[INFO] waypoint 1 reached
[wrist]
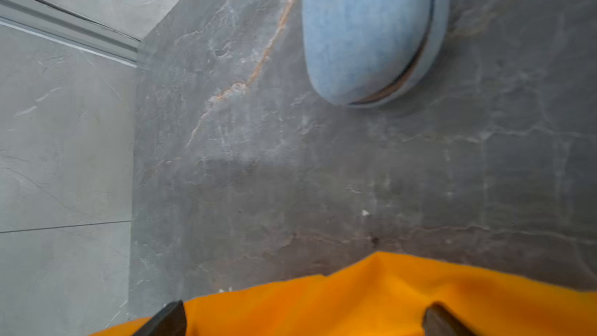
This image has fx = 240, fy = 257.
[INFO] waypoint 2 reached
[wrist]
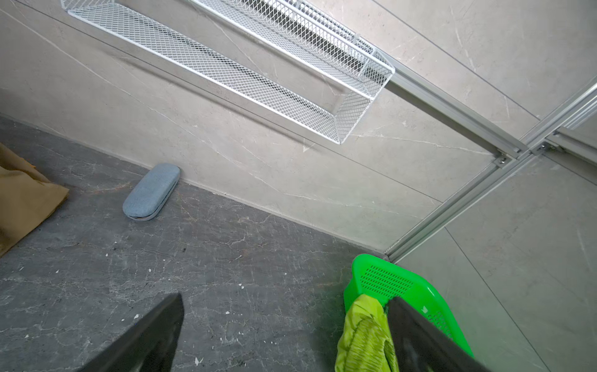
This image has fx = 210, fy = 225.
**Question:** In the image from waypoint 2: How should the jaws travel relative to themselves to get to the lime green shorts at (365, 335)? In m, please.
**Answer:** Right: 0.126m, down: 0.252m and forward: 0.129m.

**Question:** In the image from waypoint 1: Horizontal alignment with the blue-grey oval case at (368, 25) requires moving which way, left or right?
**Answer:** Right.

